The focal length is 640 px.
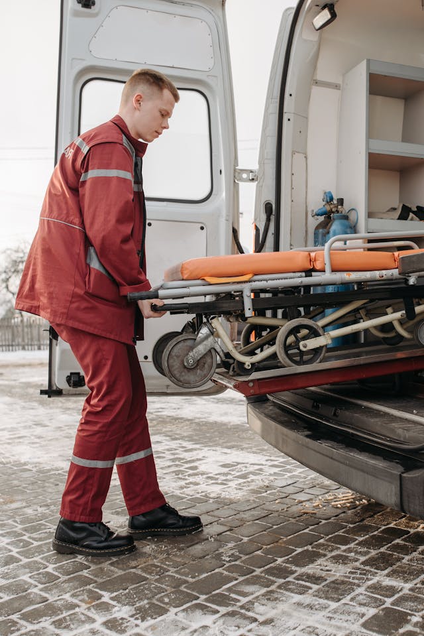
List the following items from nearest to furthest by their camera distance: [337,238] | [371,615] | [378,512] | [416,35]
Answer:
1. [371,615]
2. [337,238]
3. [378,512]
4. [416,35]

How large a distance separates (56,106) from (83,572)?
258 centimetres

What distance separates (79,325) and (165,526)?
3.55 feet

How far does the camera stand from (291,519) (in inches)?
130

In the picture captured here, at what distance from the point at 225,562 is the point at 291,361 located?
2.97 feet

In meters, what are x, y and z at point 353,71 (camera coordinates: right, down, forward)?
(0.93, -1.61, 4.20)

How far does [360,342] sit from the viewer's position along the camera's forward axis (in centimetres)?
362

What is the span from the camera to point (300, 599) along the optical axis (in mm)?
2383

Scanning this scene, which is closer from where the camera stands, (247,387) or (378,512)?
(247,387)

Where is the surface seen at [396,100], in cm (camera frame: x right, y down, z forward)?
(136, -160, 471)

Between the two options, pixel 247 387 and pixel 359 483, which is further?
pixel 247 387

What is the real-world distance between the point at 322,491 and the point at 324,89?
2.57 meters

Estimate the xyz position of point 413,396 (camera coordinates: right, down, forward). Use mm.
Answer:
(977, 380, 3111)

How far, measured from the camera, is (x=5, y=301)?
27953 millimetres

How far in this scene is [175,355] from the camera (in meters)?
2.81

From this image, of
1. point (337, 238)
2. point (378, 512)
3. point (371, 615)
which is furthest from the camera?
point (378, 512)

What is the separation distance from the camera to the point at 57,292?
2.83 m

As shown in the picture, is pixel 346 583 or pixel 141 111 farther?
pixel 141 111

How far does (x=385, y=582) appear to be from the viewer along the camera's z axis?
2.52 meters

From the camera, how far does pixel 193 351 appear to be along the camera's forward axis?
2789mm

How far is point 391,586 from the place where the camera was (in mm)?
2484

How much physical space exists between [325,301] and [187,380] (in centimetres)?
70

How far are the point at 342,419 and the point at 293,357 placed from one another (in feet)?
1.18
